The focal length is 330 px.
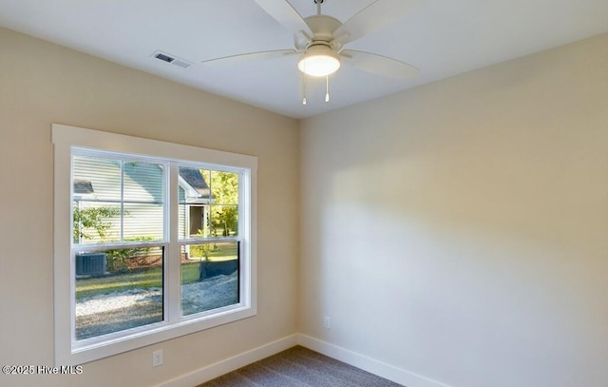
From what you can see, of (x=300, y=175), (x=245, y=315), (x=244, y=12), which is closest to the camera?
(x=244, y=12)

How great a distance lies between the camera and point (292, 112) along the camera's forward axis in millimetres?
3713

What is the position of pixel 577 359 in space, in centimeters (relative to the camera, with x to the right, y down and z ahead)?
(178, 108, 212)

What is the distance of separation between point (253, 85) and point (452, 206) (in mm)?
2021

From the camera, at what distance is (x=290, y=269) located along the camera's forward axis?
383cm

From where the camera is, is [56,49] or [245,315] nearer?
[56,49]

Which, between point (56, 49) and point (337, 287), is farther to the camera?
point (337, 287)

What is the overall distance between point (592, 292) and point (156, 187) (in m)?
3.29

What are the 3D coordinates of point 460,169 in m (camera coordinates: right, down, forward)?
(1.29, -0.20, 2.68)

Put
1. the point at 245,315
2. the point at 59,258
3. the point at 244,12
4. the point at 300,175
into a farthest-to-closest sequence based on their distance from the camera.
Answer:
the point at 300,175, the point at 245,315, the point at 59,258, the point at 244,12

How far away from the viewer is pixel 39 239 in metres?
2.13

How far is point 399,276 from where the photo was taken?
3012mm

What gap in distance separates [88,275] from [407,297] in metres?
2.61

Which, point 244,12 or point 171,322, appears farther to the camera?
point 171,322

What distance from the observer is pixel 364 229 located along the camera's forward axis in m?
3.31

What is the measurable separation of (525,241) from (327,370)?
6.99ft

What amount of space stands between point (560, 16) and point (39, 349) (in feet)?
12.5

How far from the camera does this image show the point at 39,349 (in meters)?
2.11

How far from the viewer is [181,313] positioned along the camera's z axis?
9.59 feet

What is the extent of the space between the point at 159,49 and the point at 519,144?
269 cm

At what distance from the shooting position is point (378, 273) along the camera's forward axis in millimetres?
3170

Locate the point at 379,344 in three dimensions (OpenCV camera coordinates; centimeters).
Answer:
(73, 145, 312)

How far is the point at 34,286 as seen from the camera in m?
2.11
